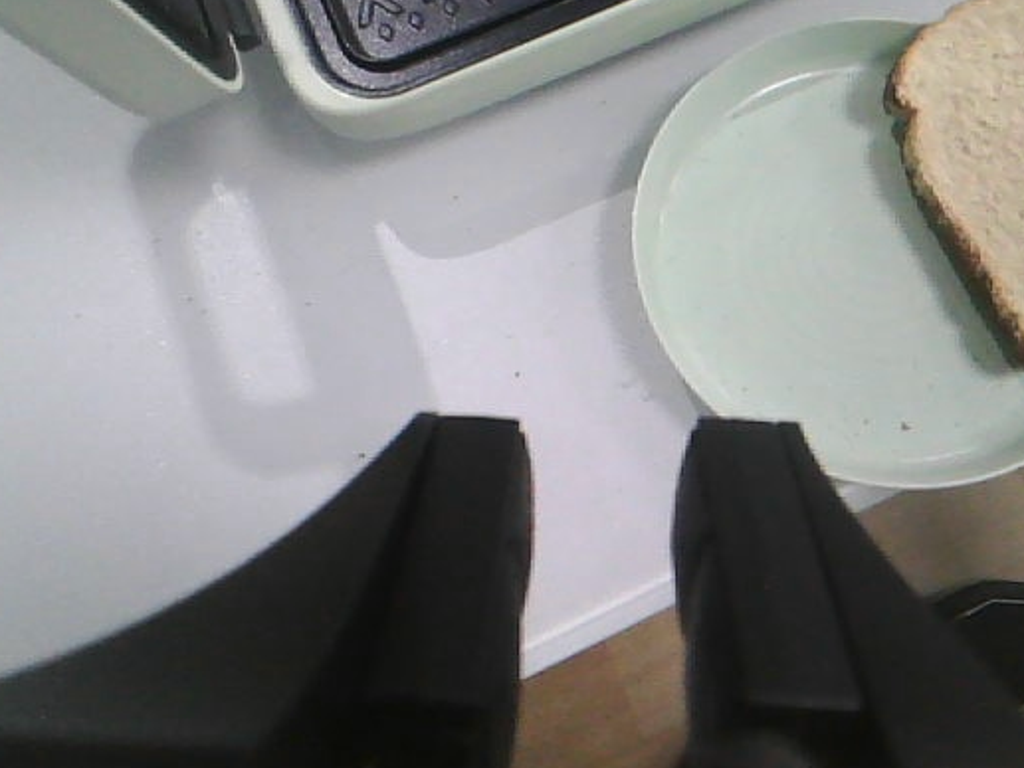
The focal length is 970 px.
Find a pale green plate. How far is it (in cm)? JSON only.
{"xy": [807, 297], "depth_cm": 36.1}
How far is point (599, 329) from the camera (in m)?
0.365
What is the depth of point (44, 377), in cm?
36.6
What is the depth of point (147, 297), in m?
0.376
